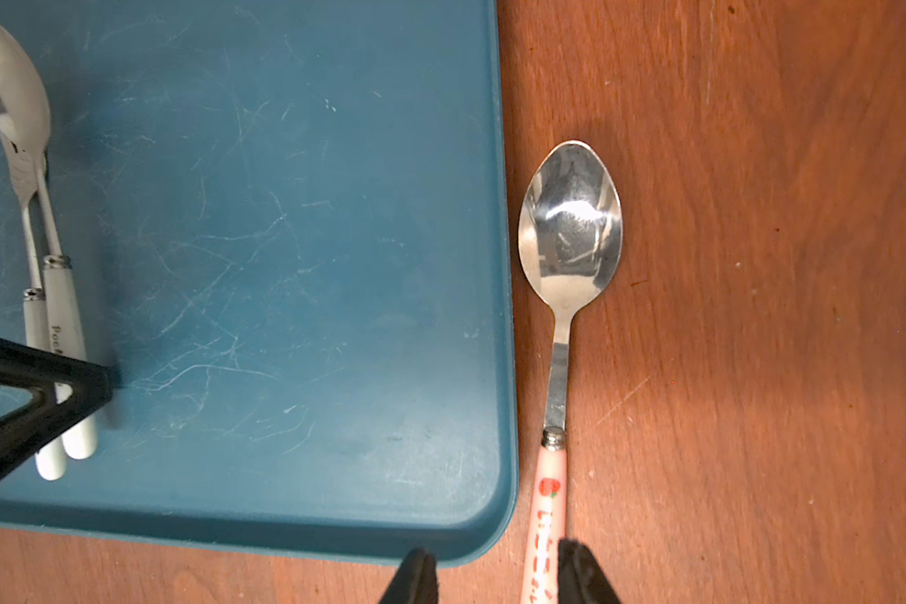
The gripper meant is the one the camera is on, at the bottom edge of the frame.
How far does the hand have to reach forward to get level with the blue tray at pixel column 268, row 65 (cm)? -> 14.0 cm
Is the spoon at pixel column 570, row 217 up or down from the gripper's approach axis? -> up
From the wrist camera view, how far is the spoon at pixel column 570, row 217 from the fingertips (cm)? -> 9.8 cm
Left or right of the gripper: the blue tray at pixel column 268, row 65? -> left
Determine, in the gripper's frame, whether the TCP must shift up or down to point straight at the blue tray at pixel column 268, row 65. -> up
